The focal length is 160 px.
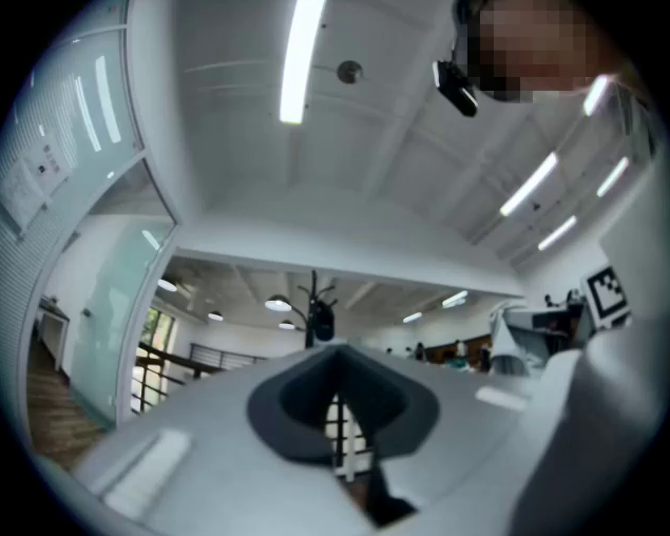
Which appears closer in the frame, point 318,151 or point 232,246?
point 232,246

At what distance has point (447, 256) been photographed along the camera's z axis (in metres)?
2.589

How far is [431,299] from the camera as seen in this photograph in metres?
5.751

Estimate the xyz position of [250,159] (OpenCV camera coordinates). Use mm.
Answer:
(-1280, -1641, 1967)

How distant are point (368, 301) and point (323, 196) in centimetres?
480.0

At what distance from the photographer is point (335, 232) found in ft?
7.100

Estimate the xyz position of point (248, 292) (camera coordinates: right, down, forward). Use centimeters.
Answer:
(-317.7, 91.8, 539.5)

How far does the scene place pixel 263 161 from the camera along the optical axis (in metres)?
2.021

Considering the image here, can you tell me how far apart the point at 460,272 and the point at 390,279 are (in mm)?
1615

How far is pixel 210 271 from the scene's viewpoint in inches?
169.50

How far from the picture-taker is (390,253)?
7.310ft

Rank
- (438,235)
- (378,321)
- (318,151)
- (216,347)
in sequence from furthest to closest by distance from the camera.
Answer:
(378,321) → (216,347) → (438,235) → (318,151)

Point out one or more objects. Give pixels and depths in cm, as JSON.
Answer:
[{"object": "rack", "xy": [311, 306], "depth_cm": 101.6}]

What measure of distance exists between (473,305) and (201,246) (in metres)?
7.364

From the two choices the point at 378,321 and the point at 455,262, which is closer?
the point at 455,262

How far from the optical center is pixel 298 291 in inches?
235.42

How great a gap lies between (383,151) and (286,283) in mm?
4435

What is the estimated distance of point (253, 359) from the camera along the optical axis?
5.335 m
